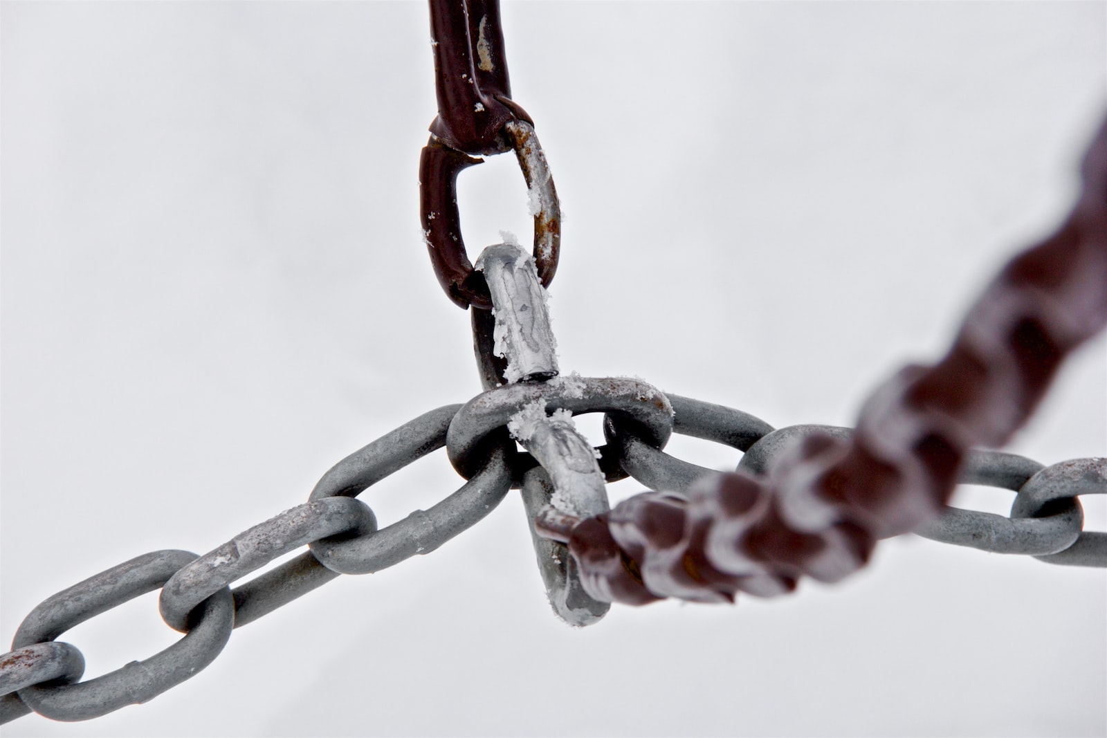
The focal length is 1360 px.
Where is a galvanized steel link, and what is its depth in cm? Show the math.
Pixel: (132, 673)
Endpoints: (19, 691), (230, 593)
Apparent span = sqrt((230 - 19)^2 + (691 - 593)^2) = 233 px
Actual span: about 4.4 cm
Depth = focal length * actual span / apparent span = 1360 * 4.4 / 233 = 25.7 cm
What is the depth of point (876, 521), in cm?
16.1
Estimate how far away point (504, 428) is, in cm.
25.3
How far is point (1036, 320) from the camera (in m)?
0.148
